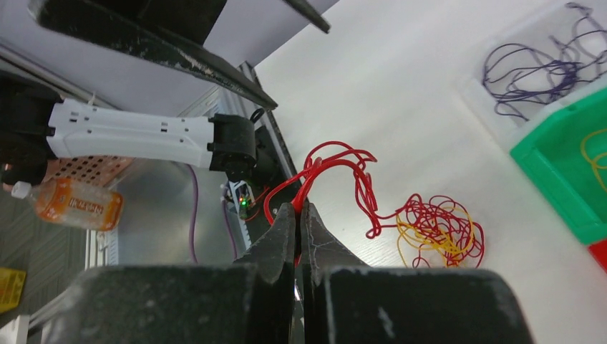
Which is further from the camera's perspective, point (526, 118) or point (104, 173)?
point (104, 173)

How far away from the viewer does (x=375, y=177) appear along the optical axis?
0.469 metres

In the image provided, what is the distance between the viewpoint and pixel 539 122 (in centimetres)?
32.8

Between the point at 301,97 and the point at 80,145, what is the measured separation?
0.370 metres

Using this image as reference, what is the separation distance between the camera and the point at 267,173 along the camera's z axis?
53.3cm

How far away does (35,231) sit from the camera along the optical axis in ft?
8.820

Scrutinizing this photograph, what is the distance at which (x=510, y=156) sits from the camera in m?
0.367

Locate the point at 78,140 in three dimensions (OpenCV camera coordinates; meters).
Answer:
(-0.281, -0.041, 0.386)

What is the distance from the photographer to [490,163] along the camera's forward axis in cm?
39.8

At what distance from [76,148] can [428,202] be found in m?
0.468

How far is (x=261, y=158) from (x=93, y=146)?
0.780ft

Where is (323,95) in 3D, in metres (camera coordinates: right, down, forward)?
(0.040, -0.145, 0.578)

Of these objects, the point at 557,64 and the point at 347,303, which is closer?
the point at 347,303

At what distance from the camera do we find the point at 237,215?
569 millimetres

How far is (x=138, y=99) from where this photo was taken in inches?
28.23

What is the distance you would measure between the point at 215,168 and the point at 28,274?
3013 millimetres

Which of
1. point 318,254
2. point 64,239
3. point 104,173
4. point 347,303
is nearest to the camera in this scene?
point 347,303

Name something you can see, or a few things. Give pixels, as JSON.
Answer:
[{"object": "red cable", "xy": [309, 180]}]
